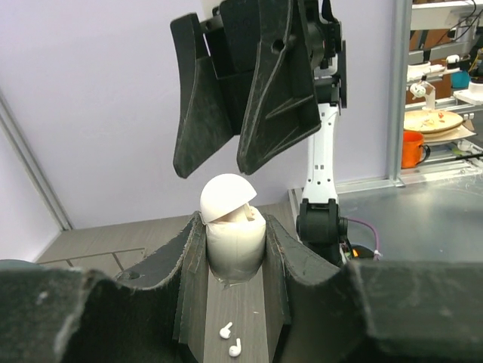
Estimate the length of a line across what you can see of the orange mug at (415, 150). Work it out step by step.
True size ≈ 9.7 cm
Endpoints: (415, 166), (417, 132)
Size in pixels = √((417 − 415)² + (166 − 132)²) = 34 px
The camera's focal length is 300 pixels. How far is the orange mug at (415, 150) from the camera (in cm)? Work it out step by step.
Depth = focal length × true size / size in pixels = 300 × 9.7 / 34 = 85.6 cm
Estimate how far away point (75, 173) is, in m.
0.870
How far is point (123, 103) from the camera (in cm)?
76.8
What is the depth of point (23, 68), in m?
0.736
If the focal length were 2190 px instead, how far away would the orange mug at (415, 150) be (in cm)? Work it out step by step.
Depth = focal length × true size / size in pixels = 2190 × 9.7 / 34 = 624.8 cm
